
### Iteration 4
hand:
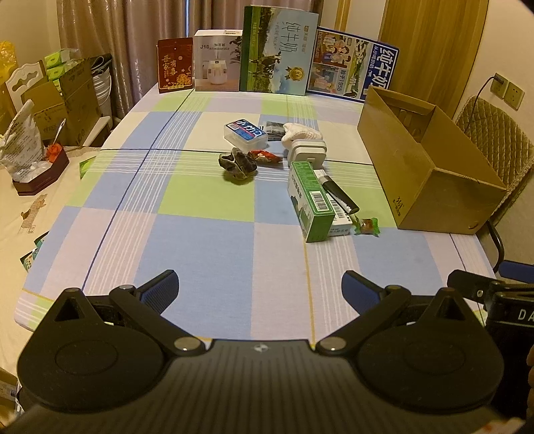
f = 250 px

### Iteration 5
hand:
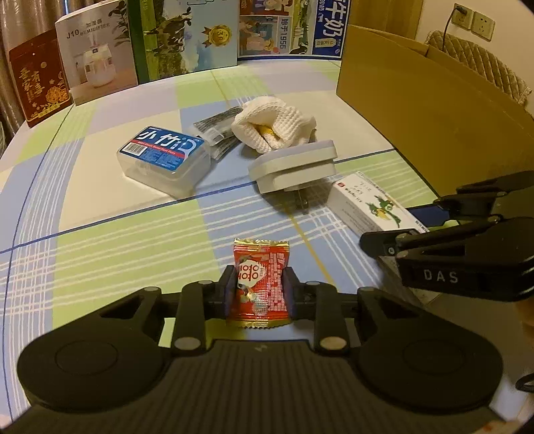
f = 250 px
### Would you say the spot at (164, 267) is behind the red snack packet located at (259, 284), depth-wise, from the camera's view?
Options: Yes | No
Yes

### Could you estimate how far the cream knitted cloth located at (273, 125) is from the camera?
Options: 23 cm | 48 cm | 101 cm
23 cm

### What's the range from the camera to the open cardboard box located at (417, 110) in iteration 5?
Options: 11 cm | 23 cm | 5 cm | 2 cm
23 cm

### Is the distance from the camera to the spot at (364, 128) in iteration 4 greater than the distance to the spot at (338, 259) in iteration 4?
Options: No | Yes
Yes

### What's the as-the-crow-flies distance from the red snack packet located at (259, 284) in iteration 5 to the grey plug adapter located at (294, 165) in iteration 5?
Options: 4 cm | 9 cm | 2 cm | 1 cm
9 cm

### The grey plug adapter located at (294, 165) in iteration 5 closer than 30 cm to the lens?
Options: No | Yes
Yes

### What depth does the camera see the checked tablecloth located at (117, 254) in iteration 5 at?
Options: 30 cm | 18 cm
18 cm

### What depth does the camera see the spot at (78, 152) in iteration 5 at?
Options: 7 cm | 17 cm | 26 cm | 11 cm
26 cm

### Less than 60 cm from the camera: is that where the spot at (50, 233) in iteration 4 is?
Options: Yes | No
Yes

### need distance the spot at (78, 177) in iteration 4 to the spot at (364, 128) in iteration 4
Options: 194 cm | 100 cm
100 cm

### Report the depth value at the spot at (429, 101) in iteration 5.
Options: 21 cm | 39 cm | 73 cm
21 cm

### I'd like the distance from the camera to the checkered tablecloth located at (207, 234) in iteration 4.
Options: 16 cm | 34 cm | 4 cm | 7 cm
34 cm

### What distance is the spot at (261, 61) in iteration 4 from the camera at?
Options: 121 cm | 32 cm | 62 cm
62 cm

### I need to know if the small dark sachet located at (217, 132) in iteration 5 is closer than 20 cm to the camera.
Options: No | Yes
No

